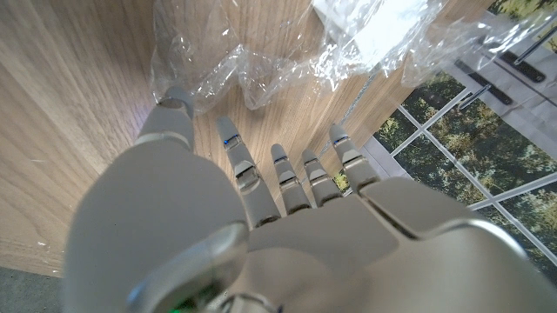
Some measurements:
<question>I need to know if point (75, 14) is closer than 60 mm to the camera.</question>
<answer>No</answer>
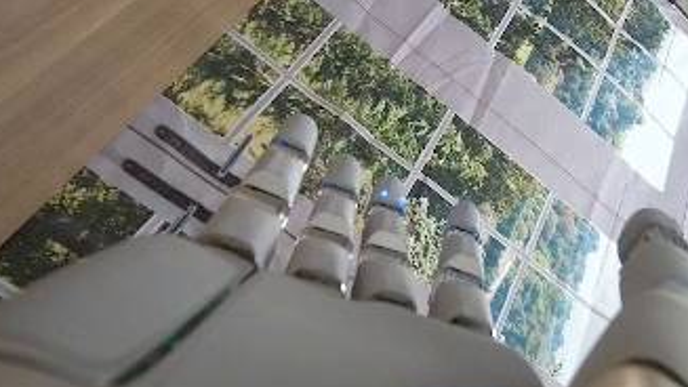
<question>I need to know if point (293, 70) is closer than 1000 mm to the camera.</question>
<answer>Yes</answer>
